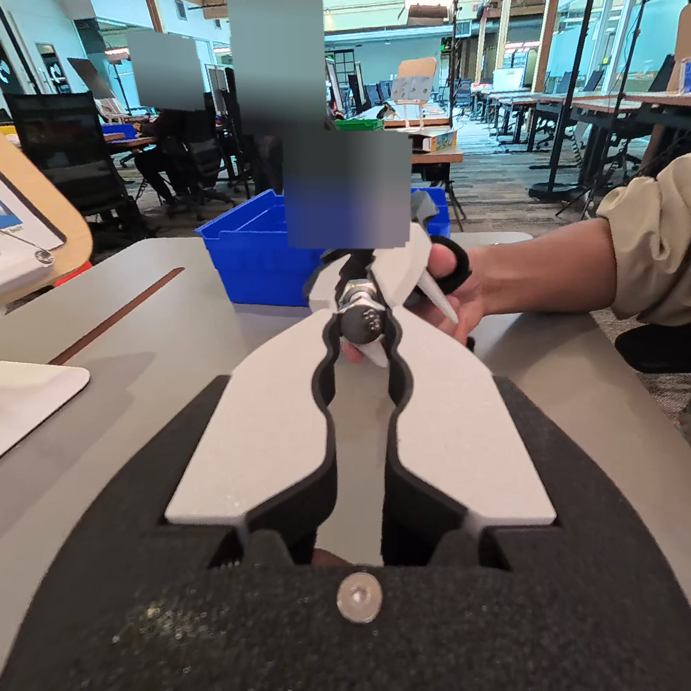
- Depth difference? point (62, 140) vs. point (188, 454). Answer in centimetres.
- 217.8 cm
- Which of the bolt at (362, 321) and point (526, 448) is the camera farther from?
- The bolt at (362, 321)
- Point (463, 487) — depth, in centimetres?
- 6.7 cm
